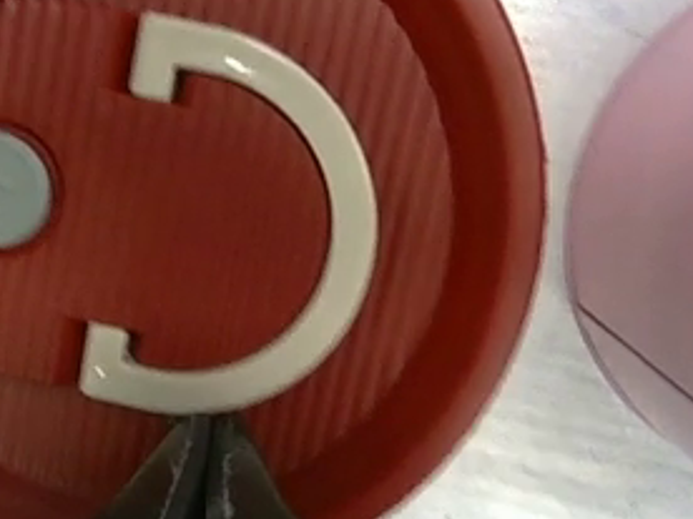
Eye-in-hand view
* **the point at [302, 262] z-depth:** 5.6 in
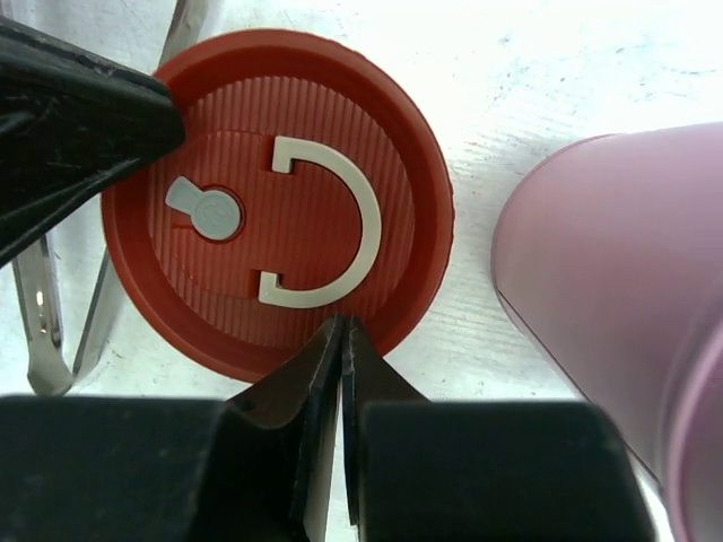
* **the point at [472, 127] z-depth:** 7.6 in
